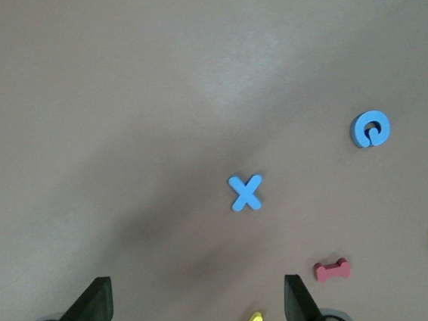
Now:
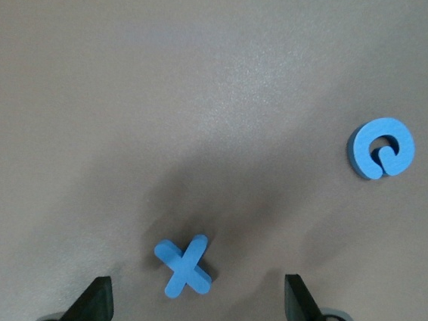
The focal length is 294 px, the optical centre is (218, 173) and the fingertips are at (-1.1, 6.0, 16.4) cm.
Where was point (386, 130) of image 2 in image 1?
[374, 118]
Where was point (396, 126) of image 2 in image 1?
[380, 116]
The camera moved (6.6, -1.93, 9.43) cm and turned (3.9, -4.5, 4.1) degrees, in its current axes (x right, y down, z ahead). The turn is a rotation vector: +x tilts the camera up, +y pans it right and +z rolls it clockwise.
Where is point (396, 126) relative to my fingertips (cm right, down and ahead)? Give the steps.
Match in image 1: (380, 116)
Lens distortion: small, but the parallax is too slight for a reliable depth
Depth ≈ 15.0 cm
Right of the camera = (x - centre x) · depth / focal length = (396 - 218) · 15.0 / 294 = 9.1 cm
Down from the camera = (y - centre y) · depth / focal length = (126 - 173) · 15.0 / 294 = -2.4 cm
From the fingertips = (right, down, depth) - fingertips = (9.1, -2.4, 15.0) - (-1.1, 6.0, 16.4) = (10.2, -8.4, -1.4) cm
Is that point where the fingertips would close? no
